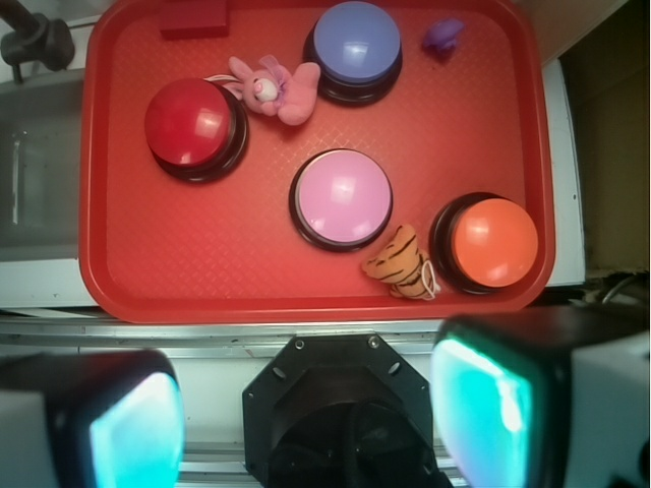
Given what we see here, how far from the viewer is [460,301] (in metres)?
0.29

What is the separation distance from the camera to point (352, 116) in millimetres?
298

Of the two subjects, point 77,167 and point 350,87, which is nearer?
point 350,87

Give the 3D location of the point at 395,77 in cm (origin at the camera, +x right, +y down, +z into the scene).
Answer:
(7.4, -14.8, 28.5)

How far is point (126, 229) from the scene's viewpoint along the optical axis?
291mm

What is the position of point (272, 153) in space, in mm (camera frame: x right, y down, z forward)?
(-33, -85, 296)

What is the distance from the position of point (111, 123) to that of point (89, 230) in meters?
0.10

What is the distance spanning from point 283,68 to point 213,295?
20.0 centimetres

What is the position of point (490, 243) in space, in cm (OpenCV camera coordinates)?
(14.3, -0.4, 26.0)

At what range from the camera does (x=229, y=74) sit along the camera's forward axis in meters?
0.30

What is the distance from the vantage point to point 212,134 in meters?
0.26

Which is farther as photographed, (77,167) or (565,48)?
(77,167)

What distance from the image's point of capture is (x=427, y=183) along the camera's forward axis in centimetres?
29.7

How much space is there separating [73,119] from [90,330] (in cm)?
21.3

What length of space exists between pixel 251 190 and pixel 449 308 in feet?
0.66

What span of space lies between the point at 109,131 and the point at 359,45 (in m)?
0.23

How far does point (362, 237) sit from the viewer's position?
0.27m

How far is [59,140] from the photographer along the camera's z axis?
328 mm

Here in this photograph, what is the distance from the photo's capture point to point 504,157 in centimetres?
30.0

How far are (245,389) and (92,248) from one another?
18.1 centimetres
